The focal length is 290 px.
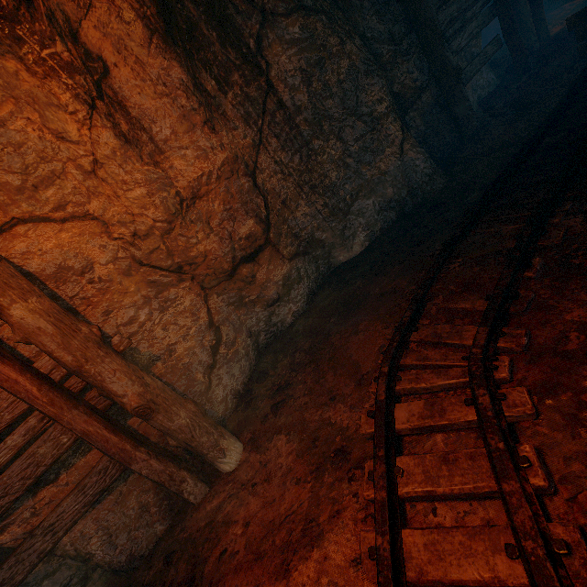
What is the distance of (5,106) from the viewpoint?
8.32ft

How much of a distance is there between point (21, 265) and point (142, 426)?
2.03 m

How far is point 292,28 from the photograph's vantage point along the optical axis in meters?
3.97

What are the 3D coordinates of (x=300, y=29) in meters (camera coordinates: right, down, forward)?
(0.09, -3.61, 4.02)

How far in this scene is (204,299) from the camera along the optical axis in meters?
3.96

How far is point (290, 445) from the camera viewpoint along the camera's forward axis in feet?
9.61

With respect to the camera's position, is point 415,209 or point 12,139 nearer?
point 12,139

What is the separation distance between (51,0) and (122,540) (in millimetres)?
4820

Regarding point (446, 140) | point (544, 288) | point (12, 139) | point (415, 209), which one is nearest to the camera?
point (544, 288)

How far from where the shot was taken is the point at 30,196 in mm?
2758

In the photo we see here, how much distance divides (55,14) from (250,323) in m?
3.68

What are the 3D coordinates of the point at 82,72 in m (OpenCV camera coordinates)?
(-1.88, -1.96, 2.61)

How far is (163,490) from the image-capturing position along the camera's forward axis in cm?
311

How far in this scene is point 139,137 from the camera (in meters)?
3.08

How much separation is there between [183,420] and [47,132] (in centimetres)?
297

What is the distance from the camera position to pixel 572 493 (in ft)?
4.90

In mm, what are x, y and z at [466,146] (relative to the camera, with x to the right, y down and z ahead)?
(3125, -2661, 5305)

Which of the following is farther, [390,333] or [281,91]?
[281,91]

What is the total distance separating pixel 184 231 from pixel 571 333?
139 inches

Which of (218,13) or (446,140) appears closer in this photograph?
(218,13)

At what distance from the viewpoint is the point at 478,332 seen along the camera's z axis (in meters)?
2.25

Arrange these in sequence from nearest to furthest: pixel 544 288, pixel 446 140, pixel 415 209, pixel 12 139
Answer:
pixel 544 288, pixel 12 139, pixel 415 209, pixel 446 140

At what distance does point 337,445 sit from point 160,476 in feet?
5.66
